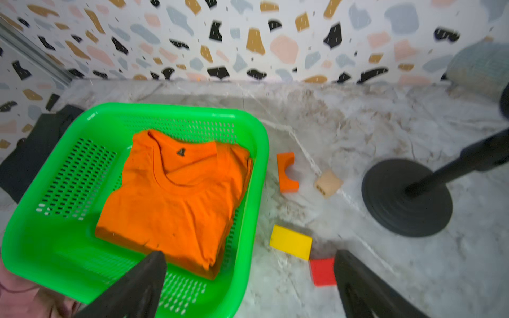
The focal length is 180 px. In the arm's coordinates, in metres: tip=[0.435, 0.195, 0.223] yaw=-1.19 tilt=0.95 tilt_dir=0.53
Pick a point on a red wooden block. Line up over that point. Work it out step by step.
Red wooden block: pixel (322, 266)
Spot straight below the gripper: (278, 256)
Gap right in the image ≈ 0.060 m
Gap up in the image ≈ -0.010 m
Image right, in the arm's axes = (cos(yaw), sin(yaw)) = (cos(-1.19), sin(-1.19)) = (0.372, -0.928)
Image up, in the arm's axes = (-sin(yaw), cos(yaw)) = (0.928, 0.372)
Move = gap right · image right + gap up · image up = 0.060 · (0.372, -0.928) + (-0.010) · (0.928, 0.372) = (0.013, -0.059) m
Target = tip + move = (0.435, 0.195) + (0.013, -0.059) = (0.448, 0.136) m
Length of the move = √(0.013² + (-0.059)²) = 0.060 m
Lined up to begin with (within 0.02 m)? 0.060 ≥ 0.02, so no
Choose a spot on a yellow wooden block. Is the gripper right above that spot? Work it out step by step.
Yellow wooden block: pixel (289, 241)
Spot straight below the gripper: (278, 256)
Gap right in the image ≈ 0.019 m
Gap up in the image ≈ 0.019 m
Image right, in the arm's axes = (cos(yaw), sin(yaw)) = (cos(-1.19), sin(-1.19)) = (0.372, -0.928)
Image up, in the arm's axes = (-sin(yaw), cos(yaw)) = (0.928, 0.372)
Move = gap right · image right + gap up · image up = 0.019 · (0.372, -0.928) + 0.019 · (0.928, 0.372) = (0.025, -0.011) m
Target = tip + move = (0.435, 0.195) + (0.025, -0.011) = (0.460, 0.184) m
Length of the move = √(0.025² + (-0.011)²) = 0.027 m
Lined up (within 0.02 m)? 0.027 ≥ 0.02, so no
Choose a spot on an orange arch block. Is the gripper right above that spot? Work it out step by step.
Orange arch block: pixel (289, 186)
Spot straight below the gripper: (278, 256)
Gap right in the image ≈ 0.025 m
Gap up in the image ≈ 0.095 m
Image right, in the arm's axes = (cos(yaw), sin(yaw)) = (cos(-1.19), sin(-1.19)) = (0.372, -0.928)
Image up, in the arm's axes = (-sin(yaw), cos(yaw)) = (0.928, 0.372)
Move = gap right · image right + gap up · image up = 0.025 · (0.372, -0.928) + 0.095 · (0.928, 0.372) = (0.097, 0.012) m
Target = tip + move = (0.435, 0.195) + (0.097, 0.012) = (0.532, 0.207) m
Length of the move = √(0.097² + 0.012²) = 0.098 m
Lined up (within 0.02 m)? 0.098 ≥ 0.02, so no
